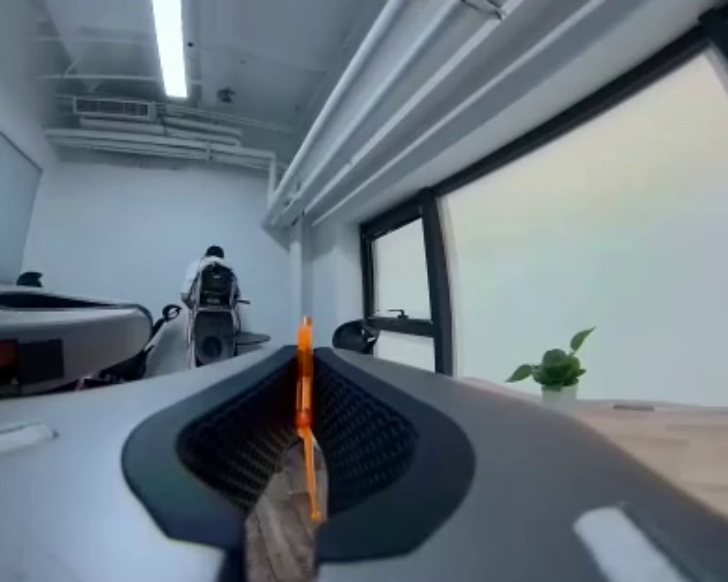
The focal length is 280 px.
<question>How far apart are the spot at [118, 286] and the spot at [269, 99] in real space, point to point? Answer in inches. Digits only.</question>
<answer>101.7</answer>
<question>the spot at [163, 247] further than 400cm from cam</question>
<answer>No.</answer>
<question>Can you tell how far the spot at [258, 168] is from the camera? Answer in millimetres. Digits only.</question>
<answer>3050</answer>
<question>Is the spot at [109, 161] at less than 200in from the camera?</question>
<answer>Yes.</answer>
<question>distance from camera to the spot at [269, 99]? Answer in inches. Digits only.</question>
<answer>92.9</answer>
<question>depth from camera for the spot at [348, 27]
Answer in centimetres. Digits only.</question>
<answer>157.7</answer>
